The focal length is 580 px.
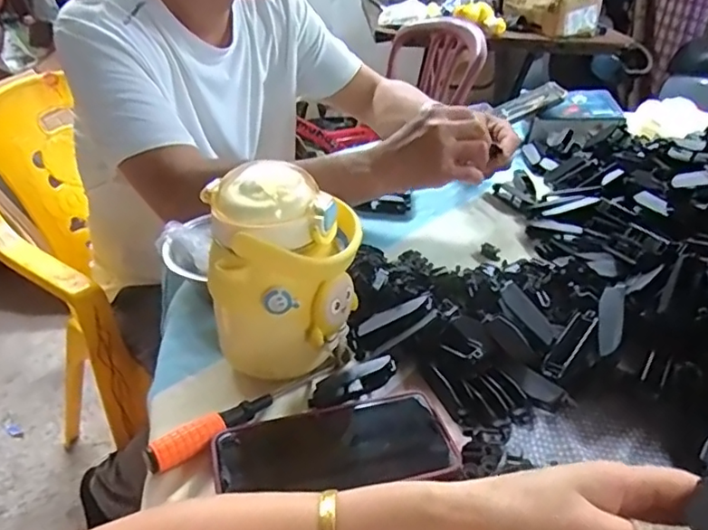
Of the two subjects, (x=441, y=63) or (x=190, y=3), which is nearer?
(x=190, y=3)

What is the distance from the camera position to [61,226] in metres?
1.310

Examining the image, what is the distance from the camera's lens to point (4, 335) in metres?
1.889

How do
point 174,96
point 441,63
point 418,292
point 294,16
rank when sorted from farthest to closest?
1. point 441,63
2. point 294,16
3. point 174,96
4. point 418,292

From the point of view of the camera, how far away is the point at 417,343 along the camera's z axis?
482mm

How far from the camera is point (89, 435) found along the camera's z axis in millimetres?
1484

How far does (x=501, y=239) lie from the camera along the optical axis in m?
0.681

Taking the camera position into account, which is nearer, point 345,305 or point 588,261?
point 345,305

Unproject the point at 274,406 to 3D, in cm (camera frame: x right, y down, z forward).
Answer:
(-6.1, 10.9, 45.1)

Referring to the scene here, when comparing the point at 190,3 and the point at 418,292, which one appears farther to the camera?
the point at 190,3

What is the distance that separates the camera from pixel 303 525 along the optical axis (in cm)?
28.6

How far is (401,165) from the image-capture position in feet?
2.133

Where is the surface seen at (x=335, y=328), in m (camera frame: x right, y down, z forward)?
(-0.014, 0.049, 0.448)

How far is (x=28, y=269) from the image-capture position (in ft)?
3.284

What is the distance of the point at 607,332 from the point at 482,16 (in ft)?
6.295

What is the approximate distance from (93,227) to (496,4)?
74.33 inches

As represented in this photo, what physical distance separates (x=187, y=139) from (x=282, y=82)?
1.089 feet

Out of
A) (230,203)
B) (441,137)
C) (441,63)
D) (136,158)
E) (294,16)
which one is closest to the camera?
(230,203)

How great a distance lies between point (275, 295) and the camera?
1.330 ft

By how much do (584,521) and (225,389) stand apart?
0.309 m

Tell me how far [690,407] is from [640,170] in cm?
31.2

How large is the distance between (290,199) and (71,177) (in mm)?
1092

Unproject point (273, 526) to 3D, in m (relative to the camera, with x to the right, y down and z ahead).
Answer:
(-0.039, 0.129, 0.287)
